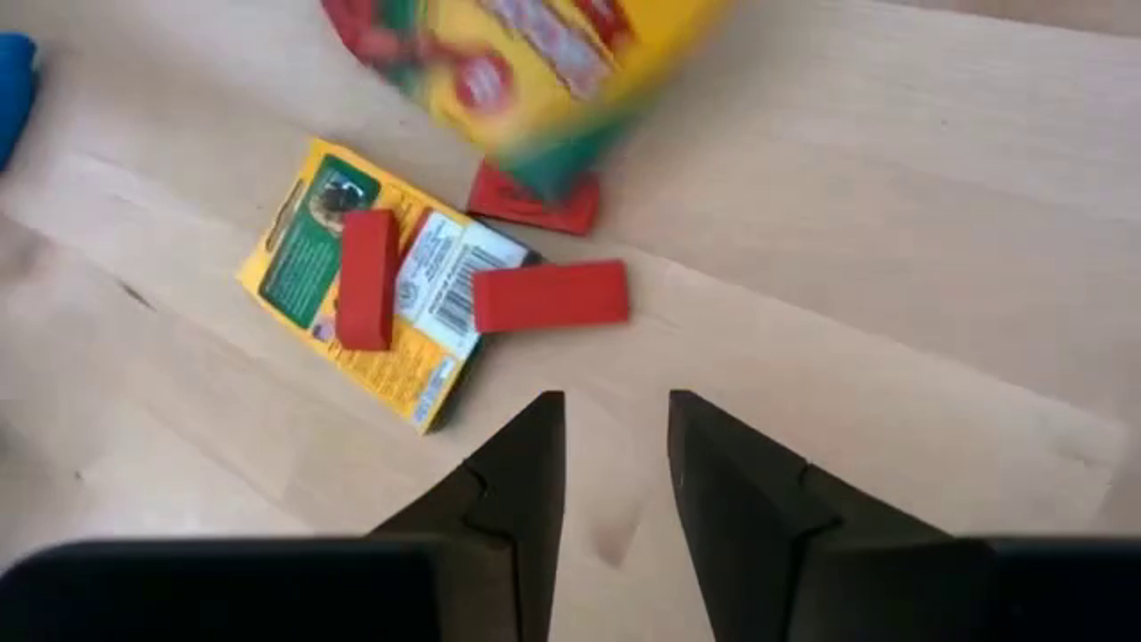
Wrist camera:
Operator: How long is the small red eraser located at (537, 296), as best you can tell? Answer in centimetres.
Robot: 4.9 centimetres
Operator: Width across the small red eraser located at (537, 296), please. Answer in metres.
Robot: 0.019 metres
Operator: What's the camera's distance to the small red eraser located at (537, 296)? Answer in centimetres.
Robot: 18.5 centimetres
